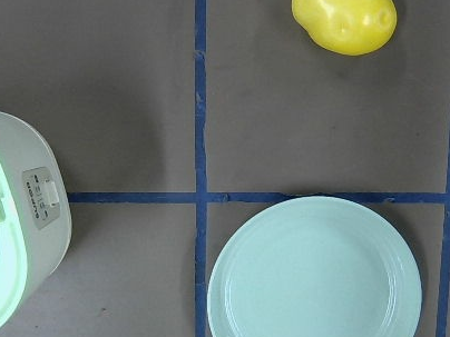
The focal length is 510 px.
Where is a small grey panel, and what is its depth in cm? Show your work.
Location: (37, 199)
Endpoints: (35, 168), (50, 221)
Size in pixels = √((50 − 35)² + (221 − 168)²) = 55 px
Physical size ≈ 4.3 cm
Distance from the camera = focal length × physical size / size in pixels = 510 × 4.3 / 55 = 39.9 cm
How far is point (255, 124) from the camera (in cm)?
48.4
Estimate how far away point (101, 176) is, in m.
0.487
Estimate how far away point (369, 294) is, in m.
0.501
